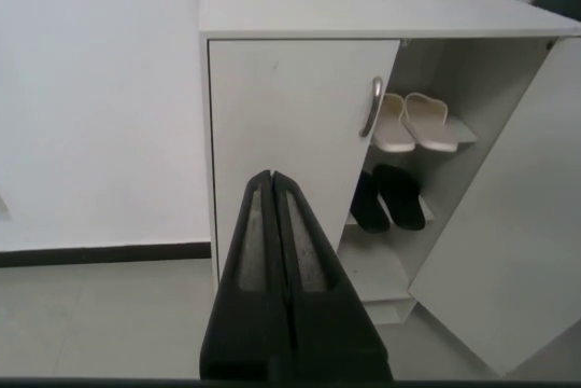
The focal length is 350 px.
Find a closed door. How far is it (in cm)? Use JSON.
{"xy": [293, 128], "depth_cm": 52.8}
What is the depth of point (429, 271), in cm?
84.2
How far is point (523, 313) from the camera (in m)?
0.68
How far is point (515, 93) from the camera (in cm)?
59.1
